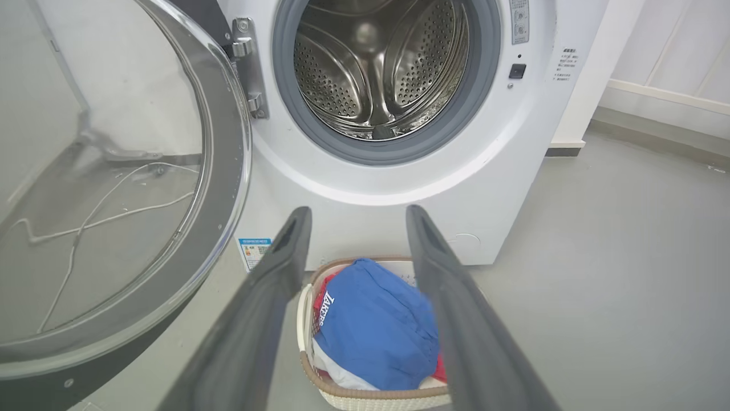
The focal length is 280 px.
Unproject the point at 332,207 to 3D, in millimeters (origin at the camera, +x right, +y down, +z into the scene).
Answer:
(-59, 20, 556)

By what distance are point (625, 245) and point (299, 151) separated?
3.163 ft

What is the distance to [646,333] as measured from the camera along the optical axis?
58.2 cm

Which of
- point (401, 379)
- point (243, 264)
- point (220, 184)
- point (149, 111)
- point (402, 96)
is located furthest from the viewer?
point (402, 96)

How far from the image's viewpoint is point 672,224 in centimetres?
86.3

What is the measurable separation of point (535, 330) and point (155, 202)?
72.8 cm

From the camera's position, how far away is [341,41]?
0.728 metres

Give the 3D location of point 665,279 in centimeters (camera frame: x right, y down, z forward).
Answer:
(80.2, 21.9, 69.2)

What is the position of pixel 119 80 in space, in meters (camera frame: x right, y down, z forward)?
(-0.211, -0.102, 0.235)

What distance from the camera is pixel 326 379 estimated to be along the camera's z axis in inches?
17.49

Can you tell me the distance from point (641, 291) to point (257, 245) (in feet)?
3.099

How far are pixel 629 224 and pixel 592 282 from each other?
1.128 feet

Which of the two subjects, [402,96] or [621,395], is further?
[402,96]

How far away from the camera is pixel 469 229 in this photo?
61.7cm

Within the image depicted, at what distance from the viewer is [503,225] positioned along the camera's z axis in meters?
0.619

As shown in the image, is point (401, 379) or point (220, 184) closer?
point (220, 184)

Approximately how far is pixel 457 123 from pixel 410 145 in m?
0.089

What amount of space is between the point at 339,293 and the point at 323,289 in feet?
0.125

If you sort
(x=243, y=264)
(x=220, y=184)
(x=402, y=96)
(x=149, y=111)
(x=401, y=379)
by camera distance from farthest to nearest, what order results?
(x=402, y=96), (x=243, y=264), (x=401, y=379), (x=220, y=184), (x=149, y=111)

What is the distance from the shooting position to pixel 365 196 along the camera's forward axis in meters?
0.559

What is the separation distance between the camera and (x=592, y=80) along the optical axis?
3.371 ft

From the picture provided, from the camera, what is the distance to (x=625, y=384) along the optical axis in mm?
504

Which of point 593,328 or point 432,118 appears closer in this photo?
point 432,118
